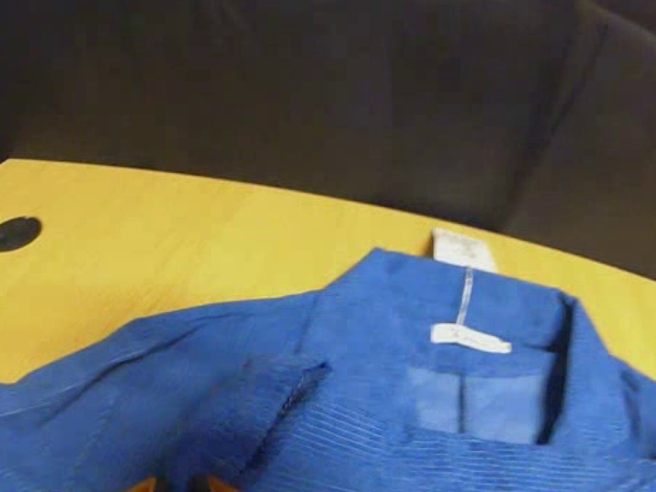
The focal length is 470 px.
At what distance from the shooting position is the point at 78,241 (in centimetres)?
32.6

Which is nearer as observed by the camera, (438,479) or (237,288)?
(438,479)

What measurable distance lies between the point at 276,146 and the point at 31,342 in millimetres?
274

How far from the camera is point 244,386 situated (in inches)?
7.72

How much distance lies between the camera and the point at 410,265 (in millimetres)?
323

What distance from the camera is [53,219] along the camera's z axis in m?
0.35

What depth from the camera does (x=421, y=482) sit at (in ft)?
0.57

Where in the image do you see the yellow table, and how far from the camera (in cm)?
(138,238), 33.8 cm

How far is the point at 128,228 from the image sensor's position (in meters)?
0.35

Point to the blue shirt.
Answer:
(394, 453)

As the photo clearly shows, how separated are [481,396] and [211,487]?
18.0 centimetres

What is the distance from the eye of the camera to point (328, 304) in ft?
0.96

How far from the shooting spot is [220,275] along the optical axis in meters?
0.31

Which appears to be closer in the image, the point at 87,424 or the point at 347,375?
the point at 87,424

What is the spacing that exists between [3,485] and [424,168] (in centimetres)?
39.0

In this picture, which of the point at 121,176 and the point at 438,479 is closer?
the point at 438,479

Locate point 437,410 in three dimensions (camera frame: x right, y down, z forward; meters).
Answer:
(0.067, 0.098, 0.235)

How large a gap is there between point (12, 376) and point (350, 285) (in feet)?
0.75

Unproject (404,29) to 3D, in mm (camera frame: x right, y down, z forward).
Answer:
(71, -181, 303)
